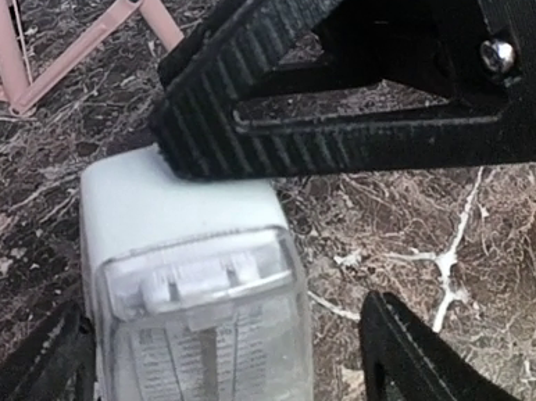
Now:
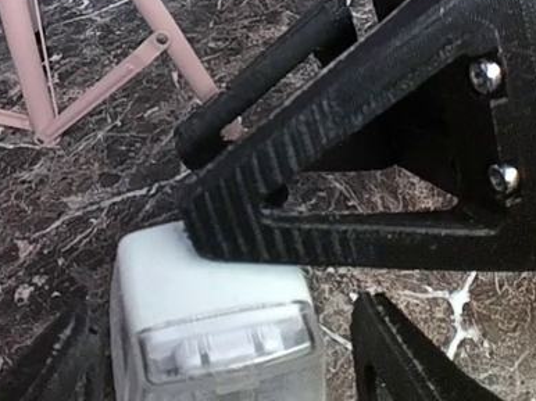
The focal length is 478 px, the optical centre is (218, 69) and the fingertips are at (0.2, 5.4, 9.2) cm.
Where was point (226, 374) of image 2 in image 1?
[198, 308]
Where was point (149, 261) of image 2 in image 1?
[116, 187]
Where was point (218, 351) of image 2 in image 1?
[189, 282]
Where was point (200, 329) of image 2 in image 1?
[169, 258]
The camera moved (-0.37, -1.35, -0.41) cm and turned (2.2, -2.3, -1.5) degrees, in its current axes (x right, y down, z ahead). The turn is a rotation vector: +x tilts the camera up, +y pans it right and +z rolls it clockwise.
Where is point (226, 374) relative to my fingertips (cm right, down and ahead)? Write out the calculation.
Same point in image 1: (198, 308)
Lens distortion: too large to triangulate
Depth ≈ 8.0 cm
Right of the camera ≈ 0.1 cm
Down from the camera ≈ 5.9 cm
Offset = (right, down, depth) − fingertips = (0.1, 5.9, 8.0) − (0.2, 5.4, 9.2) = (-0.1, 0.5, -1.2) cm
Between the fingers? yes
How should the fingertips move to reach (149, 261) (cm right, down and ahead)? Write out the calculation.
Same point in image 1: (116, 187)
Lens distortion: too large to triangulate
Depth ≈ 9.3 cm
Right of the camera ≈ -1.5 cm
Down from the camera ≈ 4.0 cm
Offset = (right, down, depth) − fingertips = (-1.5, 4.0, 9.3) − (0.2, 5.4, 9.2) = (-1.7, -1.4, 0.1) cm
Between the fingers? maybe
